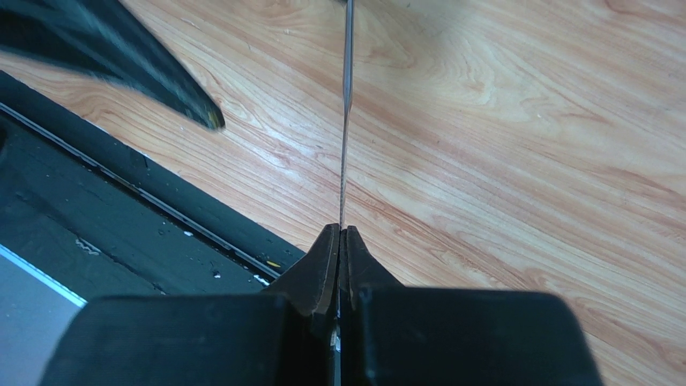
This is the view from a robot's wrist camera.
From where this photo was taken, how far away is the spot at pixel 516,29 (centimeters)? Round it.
Looks like 23 centimeters.
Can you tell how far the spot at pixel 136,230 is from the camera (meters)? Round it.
About 0.31 meters.
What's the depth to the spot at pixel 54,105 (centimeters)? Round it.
Close to 32 centimeters.
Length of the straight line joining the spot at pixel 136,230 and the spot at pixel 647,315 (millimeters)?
My estimate is 404 millimeters.
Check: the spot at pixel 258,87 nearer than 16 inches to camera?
Yep
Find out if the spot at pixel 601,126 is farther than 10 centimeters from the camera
Yep
